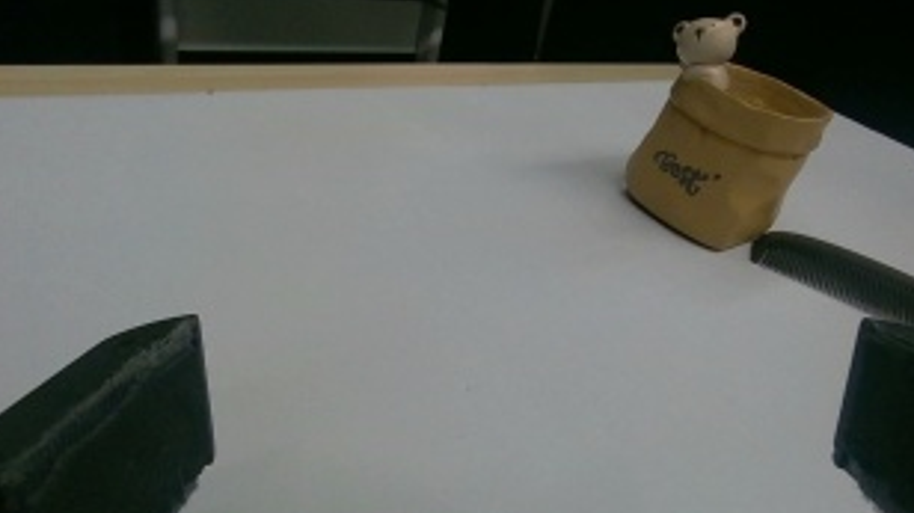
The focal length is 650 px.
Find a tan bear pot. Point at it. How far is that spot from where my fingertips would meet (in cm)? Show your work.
Where the fingertips would meet: pixel (521, 339), depth ~ 11.4 cm
Tan bear pot: pixel (716, 158), depth ~ 31.9 cm
Ahead = object depth - fingertip depth = 31.9 - 11.4 = 20.5 cm
Right of the fingertips ~ 11.5 cm
Down from the fingertips ~ -7.6 cm
Straight-line distance = sqrt(ahead**2 + right**2 + down**2) = sqrt(20.5**2 + 11.5**2 + (-7.6)**2) = 24.7 cm
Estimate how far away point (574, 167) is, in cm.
39.1
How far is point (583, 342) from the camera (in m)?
0.259
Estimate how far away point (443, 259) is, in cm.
28.3
